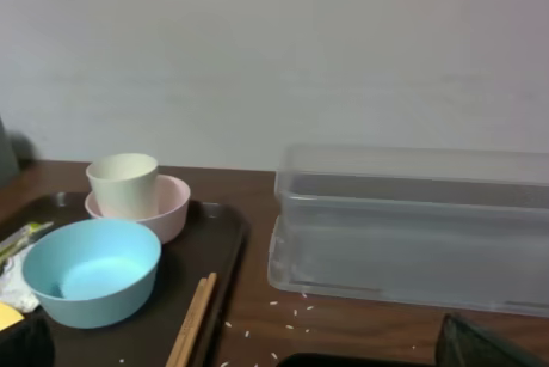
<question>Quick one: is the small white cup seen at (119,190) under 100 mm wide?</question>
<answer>Yes.</answer>
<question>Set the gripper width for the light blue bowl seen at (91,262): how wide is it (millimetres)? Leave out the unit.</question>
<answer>112</answer>
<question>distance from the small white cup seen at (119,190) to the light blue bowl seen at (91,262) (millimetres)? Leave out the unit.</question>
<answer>77</answer>
